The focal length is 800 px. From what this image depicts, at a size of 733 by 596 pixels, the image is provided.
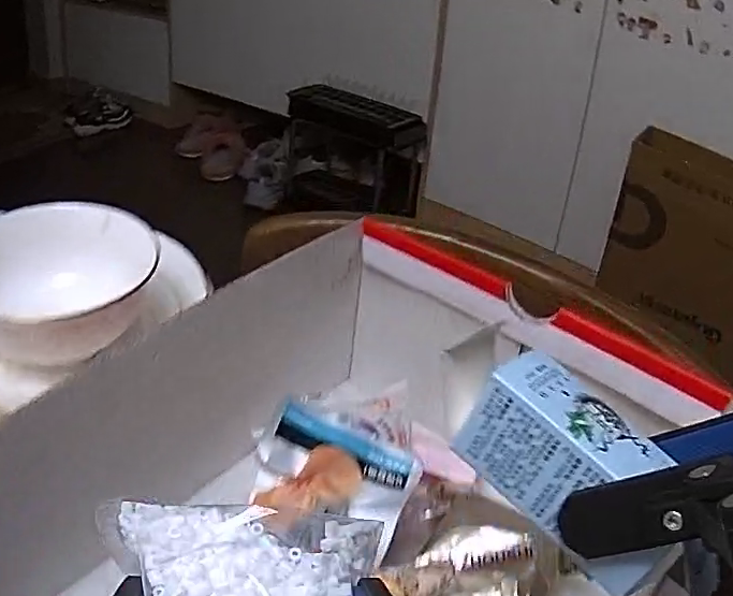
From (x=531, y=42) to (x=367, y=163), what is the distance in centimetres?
58.4

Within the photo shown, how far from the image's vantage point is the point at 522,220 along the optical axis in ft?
6.792

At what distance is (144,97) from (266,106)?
0.606 m

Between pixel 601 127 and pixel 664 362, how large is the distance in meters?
1.607

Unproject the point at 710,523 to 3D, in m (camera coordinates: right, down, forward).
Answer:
(0.076, 0.046, 0.158)

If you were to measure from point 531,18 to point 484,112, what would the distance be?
285 millimetres

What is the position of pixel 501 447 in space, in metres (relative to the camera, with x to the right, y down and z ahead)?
(0.038, 0.041, 0.221)

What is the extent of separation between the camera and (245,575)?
0.144 meters

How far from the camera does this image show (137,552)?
0.477ft

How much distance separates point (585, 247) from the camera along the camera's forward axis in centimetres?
198.0

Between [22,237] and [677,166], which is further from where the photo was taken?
[677,166]

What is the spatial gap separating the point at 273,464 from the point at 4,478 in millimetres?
112

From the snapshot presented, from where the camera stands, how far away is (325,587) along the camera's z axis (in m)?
0.145

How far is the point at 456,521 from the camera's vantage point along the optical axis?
34.2 cm

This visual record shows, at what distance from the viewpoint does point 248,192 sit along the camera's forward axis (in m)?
2.278

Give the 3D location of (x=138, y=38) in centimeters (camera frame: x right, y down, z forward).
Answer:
(-77.0, -93.5, 266.6)

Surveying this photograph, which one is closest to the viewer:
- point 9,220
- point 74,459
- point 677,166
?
point 74,459

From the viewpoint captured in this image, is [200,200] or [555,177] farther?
[200,200]

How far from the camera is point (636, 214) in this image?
170.1 cm

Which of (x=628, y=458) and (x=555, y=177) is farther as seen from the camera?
(x=555, y=177)

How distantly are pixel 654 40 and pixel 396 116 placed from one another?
0.712 m

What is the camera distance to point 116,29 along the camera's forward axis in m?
2.706

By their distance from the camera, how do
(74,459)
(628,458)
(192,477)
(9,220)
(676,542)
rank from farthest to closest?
(9,220)
(192,477)
(74,459)
(628,458)
(676,542)
